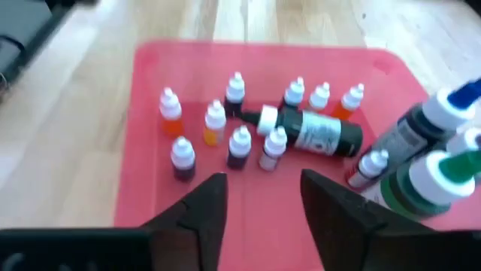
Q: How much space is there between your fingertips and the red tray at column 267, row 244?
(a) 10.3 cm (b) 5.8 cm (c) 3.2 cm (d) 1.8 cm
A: (a) 10.3 cm
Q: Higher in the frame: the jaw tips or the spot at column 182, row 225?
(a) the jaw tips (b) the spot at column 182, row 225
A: (a) the jaw tips
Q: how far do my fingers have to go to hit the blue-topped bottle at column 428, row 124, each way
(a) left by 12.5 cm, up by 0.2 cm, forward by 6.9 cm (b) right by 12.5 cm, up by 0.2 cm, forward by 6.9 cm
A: (b) right by 12.5 cm, up by 0.2 cm, forward by 6.9 cm
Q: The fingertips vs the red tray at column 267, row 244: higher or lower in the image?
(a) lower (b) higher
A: (b) higher
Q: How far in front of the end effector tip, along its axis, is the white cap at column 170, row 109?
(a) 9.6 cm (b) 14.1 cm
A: (a) 9.6 cm
